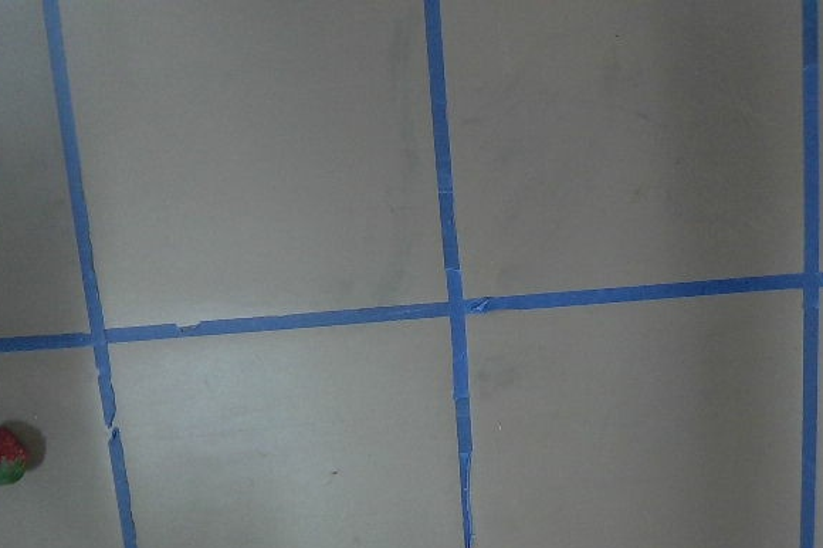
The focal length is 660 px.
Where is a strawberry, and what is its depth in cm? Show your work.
Location: (3, 455)
Edge pixels: (4, 428), (4, 484)
Size in pixels = 484 - 428 = 56 px
Actual size ≈ 3.9 cm
Distance = focal length × actual size / size in pixels = 660 × 3.9 / 56 = 46.0 cm
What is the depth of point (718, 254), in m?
0.436
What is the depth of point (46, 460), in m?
0.461
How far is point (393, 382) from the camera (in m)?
0.451
